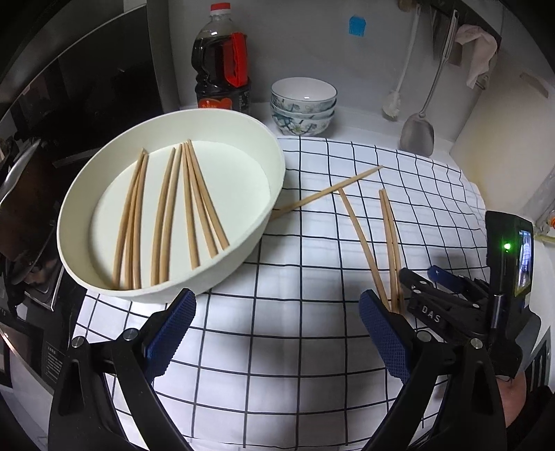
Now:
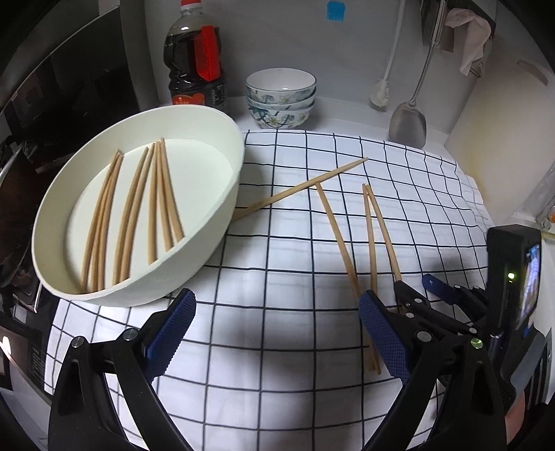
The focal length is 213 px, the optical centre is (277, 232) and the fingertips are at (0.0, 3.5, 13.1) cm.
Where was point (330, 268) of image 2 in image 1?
[356, 265]
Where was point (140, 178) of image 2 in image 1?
[171, 177]
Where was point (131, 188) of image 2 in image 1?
[163, 187]
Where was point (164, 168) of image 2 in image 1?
[196, 169]
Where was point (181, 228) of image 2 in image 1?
[221, 228]
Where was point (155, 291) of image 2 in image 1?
[196, 288]
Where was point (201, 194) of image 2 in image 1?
[239, 197]
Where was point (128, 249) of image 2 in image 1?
[166, 248]
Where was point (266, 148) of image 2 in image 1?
[291, 154]
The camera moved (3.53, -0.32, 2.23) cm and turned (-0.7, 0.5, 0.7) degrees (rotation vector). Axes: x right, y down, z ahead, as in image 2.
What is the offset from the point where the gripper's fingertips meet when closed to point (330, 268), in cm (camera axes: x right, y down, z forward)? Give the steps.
Same point in image 1: (356, 265)
Lens distortion: too large to triangulate
Estimated depth ≈ 21.6 cm
Right of the camera ≈ 5.6 cm
Down from the camera ≈ 3.8 cm
From the fingertips = (right, down, depth) - fingertips = (5.6, 3.8, 21.6) - (0.0, 3.5, 13.1) = (5.6, 0.3, 8.5) cm
Would closing now pinch that exact spot? no
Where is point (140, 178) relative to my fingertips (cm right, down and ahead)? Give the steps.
Same point in image 1: (171, 177)
Lens distortion: too large to triangulate
Estimated depth ≈ 24.2 cm
Right of the camera ≈ -18.8 cm
Down from the camera ≈ -7.4 cm
From the fingertips = (right, down, depth) - fingertips = (-18.8, -7.4, 24.2) - (0.0, 3.5, 13.1) = (-18.8, -10.9, 11.1) cm
Would closing now pinch that exact spot? no
